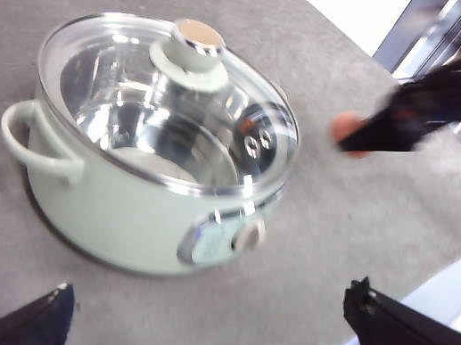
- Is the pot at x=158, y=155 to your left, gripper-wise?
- Yes
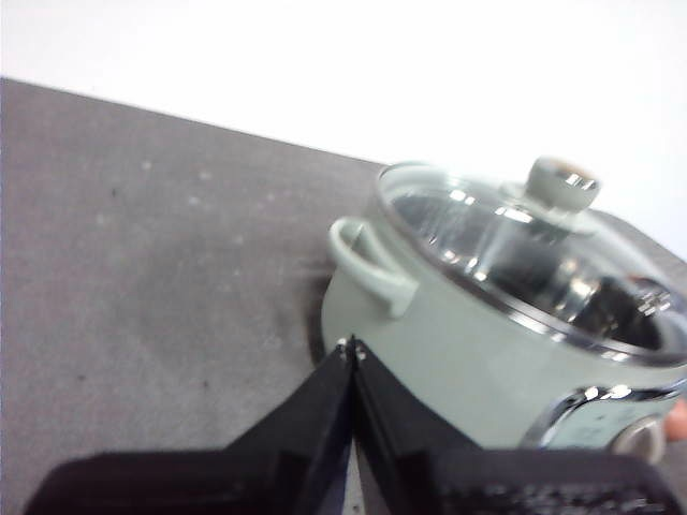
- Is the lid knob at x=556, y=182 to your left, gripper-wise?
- No
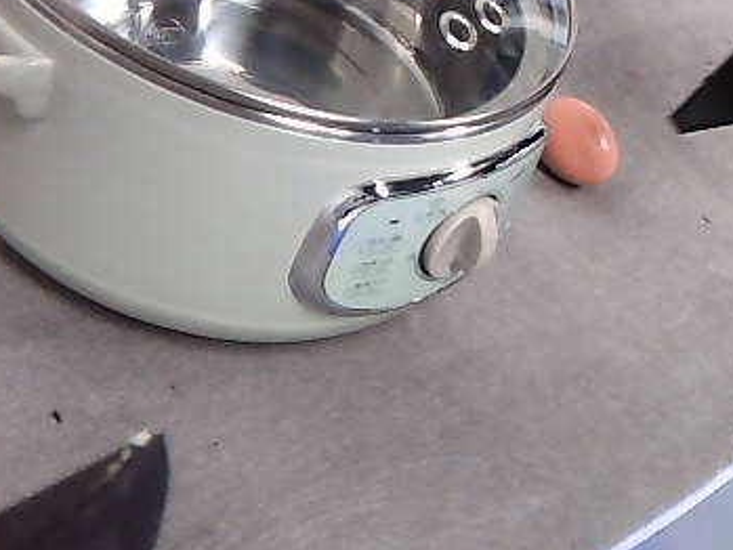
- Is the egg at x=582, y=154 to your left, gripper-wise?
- No
